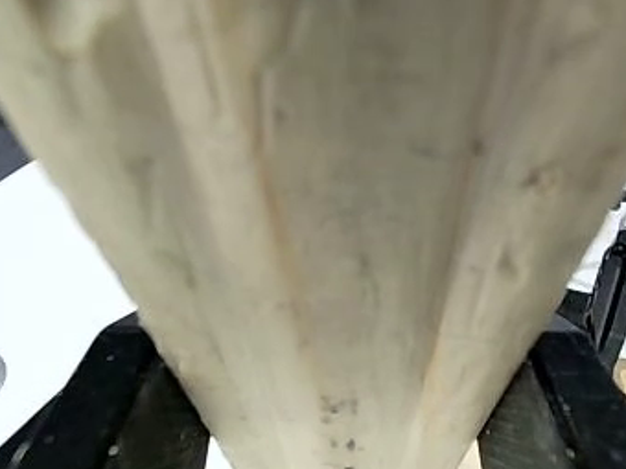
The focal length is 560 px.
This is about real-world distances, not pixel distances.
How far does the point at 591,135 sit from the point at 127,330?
5.8 centimetres

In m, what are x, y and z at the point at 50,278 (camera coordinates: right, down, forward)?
(-0.171, 0.030, 0.382)

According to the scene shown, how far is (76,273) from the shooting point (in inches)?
15.24

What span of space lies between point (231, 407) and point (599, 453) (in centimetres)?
4.4

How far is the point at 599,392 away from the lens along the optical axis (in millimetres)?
61

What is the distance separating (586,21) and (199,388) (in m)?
0.058

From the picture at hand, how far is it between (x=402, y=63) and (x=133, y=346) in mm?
50

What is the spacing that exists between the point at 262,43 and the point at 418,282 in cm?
2.7

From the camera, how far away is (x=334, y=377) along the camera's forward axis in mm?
63

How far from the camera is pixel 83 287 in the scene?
1.227 ft

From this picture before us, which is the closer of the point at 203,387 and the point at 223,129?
the point at 223,129

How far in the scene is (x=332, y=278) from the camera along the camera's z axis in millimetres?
53

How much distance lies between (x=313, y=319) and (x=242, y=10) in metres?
0.031

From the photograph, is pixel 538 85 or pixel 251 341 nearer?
pixel 538 85

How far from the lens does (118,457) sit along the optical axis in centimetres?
6.0

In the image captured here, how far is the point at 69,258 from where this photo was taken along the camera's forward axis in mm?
401

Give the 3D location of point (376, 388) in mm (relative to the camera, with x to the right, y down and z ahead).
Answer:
(8, 18, 65)

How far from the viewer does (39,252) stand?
0.406 metres

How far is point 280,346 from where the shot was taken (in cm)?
6.0

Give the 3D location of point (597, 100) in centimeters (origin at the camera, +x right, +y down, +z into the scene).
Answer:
(2.1, -1.0, 4.0)
